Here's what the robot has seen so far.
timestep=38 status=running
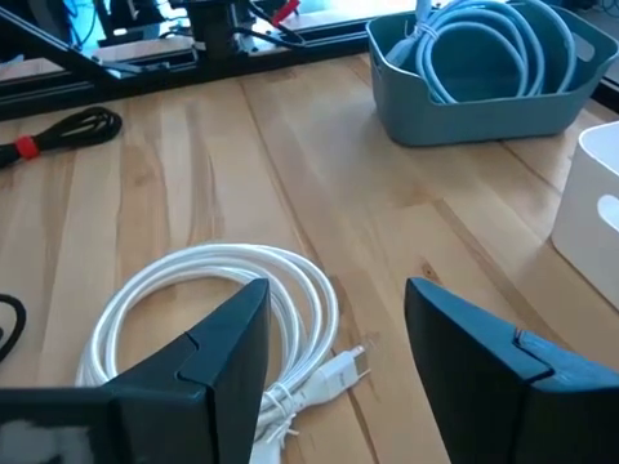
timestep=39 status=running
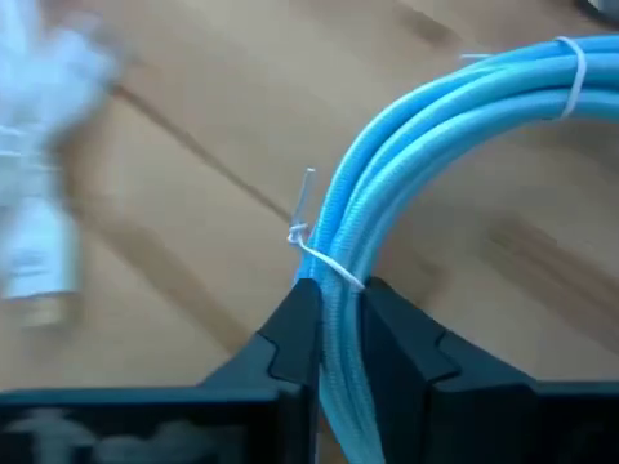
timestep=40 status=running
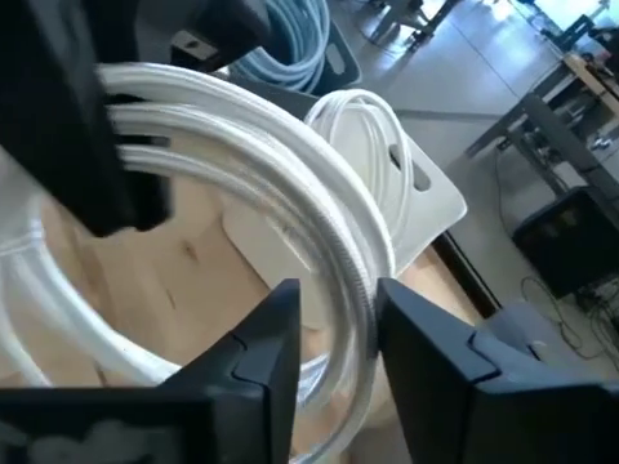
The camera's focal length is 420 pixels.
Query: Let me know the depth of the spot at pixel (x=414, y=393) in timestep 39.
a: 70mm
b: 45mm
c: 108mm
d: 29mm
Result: a
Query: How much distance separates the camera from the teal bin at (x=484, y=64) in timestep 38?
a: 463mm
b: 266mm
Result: a
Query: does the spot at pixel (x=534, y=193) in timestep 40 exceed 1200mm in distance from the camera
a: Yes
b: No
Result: a
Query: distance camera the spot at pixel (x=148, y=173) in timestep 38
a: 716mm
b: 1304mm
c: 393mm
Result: c
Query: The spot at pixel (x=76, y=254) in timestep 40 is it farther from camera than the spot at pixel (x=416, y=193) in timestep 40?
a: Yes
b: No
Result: b
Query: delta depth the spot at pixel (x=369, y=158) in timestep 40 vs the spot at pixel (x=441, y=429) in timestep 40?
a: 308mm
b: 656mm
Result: a
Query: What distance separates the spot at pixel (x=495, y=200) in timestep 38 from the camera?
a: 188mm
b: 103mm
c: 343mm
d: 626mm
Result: c
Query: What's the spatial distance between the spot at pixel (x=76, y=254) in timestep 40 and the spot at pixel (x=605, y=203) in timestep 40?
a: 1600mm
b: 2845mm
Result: b
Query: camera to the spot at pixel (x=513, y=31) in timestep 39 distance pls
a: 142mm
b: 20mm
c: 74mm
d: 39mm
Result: a
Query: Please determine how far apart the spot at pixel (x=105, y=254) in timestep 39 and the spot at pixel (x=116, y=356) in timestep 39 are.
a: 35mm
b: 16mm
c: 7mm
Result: a
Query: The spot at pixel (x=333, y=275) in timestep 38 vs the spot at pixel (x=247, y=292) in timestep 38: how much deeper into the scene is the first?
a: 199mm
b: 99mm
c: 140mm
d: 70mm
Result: a
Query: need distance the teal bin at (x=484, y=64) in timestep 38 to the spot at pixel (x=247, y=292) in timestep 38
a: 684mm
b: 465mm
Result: b
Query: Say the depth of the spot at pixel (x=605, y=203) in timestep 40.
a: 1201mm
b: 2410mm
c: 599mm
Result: b
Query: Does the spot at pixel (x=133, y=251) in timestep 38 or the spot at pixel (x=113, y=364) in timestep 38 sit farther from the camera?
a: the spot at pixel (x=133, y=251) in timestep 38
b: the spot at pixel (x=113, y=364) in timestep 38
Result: a
